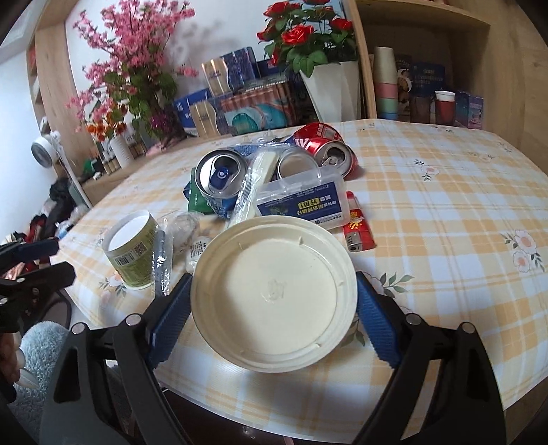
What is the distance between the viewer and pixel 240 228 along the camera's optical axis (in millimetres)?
131

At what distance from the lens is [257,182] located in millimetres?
204

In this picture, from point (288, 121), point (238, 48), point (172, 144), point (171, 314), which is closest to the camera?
point (171, 314)

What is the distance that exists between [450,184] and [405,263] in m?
0.16

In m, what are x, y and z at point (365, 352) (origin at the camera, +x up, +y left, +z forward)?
(-0.081, -0.057, 0.108)

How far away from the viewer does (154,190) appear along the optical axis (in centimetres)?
41.9

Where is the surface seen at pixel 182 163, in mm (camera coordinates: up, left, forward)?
(158, 246, 527)

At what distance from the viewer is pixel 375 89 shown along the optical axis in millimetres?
448

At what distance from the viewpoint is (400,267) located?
0.490ft

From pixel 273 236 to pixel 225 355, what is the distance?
75mm

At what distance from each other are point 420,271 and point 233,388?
0.16 m

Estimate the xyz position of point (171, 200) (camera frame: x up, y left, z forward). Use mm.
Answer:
(37, 180, 349)

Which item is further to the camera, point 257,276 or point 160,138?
point 160,138

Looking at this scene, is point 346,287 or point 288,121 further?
point 288,121

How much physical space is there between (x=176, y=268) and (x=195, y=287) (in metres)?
0.12

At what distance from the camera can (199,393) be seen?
0.369 feet

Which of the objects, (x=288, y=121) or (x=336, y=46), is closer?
(x=336, y=46)

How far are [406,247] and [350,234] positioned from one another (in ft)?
0.18

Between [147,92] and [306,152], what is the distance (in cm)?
107.5

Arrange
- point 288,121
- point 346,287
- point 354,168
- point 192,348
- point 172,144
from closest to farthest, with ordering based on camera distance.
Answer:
point 346,287 < point 192,348 < point 354,168 < point 288,121 < point 172,144

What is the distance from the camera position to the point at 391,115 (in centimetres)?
47.3

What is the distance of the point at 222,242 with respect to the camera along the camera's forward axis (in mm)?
127

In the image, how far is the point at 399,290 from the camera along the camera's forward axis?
13.4 centimetres
